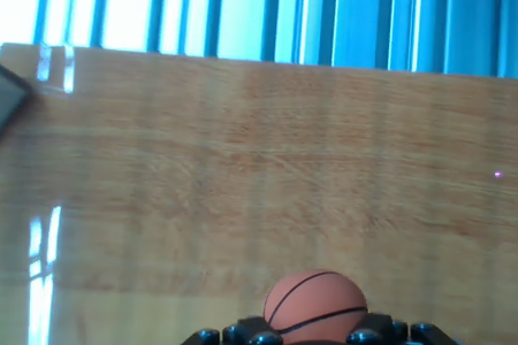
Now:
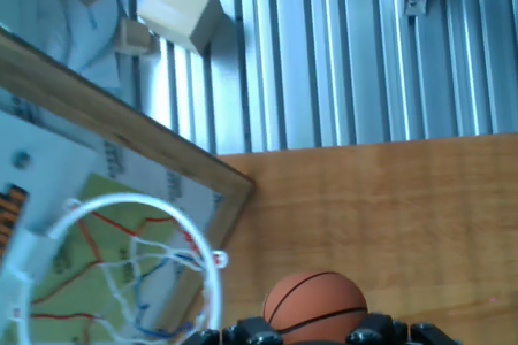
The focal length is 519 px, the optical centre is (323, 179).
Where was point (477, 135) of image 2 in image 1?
[414, 72]
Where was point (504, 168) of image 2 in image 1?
[448, 131]
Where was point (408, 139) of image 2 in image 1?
[301, 63]
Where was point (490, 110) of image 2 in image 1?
[441, 37]
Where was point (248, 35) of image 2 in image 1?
out of view
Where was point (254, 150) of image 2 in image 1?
[47, 41]
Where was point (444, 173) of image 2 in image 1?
[349, 124]
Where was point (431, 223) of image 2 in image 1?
[312, 201]
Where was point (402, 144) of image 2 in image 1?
[290, 68]
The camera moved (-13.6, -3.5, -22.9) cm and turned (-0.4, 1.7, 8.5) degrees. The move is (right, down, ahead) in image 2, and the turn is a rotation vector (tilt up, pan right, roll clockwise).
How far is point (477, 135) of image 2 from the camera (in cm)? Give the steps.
Match in image 1: (414, 72)
Lens distortion: small
Without the rotation = (414, 72) rotated by (0.4, -1.7, -8.5) degrees = (381, 58)
Disparity in x = 381 - 477 = -96 px
Pixels from centre = 381 - 323 = 58 px
Depth = (focal length * move right - pixels from centre * move ahead) / disparity = (519 * (-13.6) - 58 * (-22.9)) / (-96) = (-7058.4 - (-1328.2)) / (-96) = -5730.2 / (-96) = 59.7 cm
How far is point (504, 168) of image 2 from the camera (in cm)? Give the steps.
Match in image 1: (448, 131)
Lens distortion: small
Without the rotation = (448, 131) rotated by (0.4, -1.7, -8.5) degrees = (423, 111)
Disparity in x = 423 - 504 = -81 px
Pixels from centre = 423 - 323 = 100 px
Depth = (focal length * move right - pixels from centre * move ahead) / disparity = (519 * (-13.6) - 100 * (-22.9)) / (-81) = (-7058.4 - (-2290)) / (-81) = -4768.4 / (-81) = 58.9 cm
